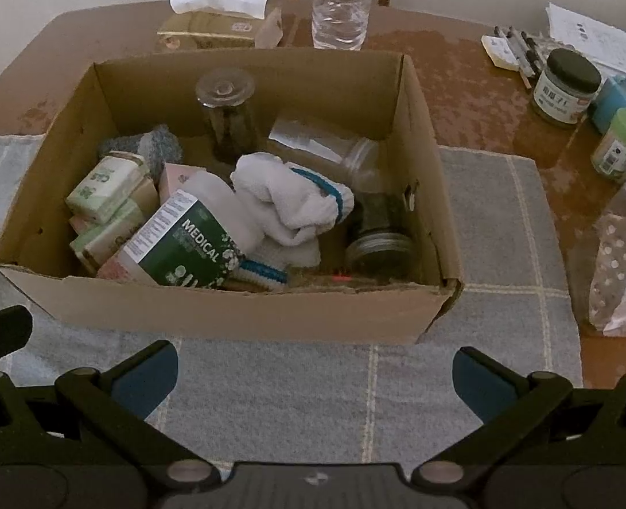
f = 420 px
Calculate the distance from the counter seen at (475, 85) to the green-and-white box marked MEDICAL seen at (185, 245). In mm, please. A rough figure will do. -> 413 mm
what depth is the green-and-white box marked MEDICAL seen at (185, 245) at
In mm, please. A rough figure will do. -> 249 mm
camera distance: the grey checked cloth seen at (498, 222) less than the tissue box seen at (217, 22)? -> yep
